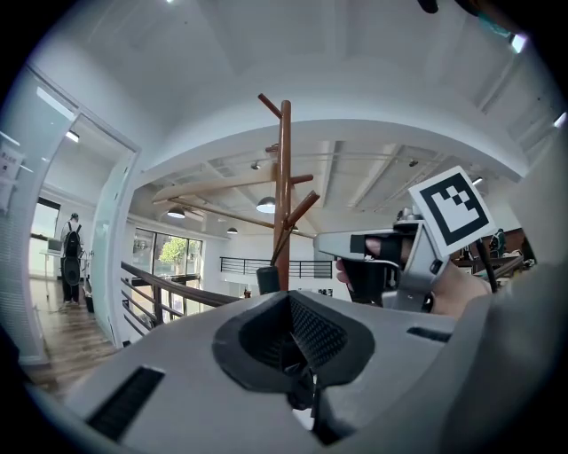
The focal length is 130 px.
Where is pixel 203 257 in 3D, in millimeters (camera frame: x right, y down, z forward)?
(-3840, 1493, 5717)

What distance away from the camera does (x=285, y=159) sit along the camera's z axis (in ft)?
0.95

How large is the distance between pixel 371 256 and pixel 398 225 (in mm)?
41

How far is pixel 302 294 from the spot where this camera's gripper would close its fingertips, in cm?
1.4

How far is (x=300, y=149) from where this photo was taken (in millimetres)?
2658

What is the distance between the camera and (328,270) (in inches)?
217.64

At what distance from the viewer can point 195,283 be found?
5.35 meters

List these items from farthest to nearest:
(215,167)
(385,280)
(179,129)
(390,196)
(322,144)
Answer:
(390,196) → (215,167) → (322,144) → (179,129) → (385,280)

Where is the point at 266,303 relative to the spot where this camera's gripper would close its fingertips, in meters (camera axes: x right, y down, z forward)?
(-0.020, 0.000, -0.026)

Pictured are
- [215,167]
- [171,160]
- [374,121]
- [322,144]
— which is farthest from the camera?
[215,167]

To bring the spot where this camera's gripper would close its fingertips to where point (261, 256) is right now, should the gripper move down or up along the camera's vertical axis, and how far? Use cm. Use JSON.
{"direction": "down", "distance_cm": 138.5}

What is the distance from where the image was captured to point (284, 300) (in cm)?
9.5

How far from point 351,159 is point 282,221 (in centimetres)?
338.8

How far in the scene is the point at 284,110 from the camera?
0.33 m

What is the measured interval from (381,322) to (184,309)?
623.6cm

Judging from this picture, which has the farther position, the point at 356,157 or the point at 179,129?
the point at 356,157

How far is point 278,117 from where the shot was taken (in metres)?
0.33

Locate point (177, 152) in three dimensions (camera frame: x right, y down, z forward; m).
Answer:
(-1.080, -0.745, 1.045)

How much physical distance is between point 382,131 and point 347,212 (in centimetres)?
517.1

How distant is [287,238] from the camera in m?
0.26

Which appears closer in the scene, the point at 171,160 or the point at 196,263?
the point at 171,160

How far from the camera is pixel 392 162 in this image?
261.4cm

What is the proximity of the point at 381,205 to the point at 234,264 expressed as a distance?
279.46 inches

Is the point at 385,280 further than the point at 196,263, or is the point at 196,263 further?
the point at 196,263

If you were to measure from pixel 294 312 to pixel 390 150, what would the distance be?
3.54 m

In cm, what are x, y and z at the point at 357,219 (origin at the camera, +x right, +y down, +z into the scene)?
(316.1, -29.6, 542.0)

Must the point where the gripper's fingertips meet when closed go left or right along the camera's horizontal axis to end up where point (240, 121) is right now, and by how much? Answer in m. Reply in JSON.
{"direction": "left", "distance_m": 0.380}
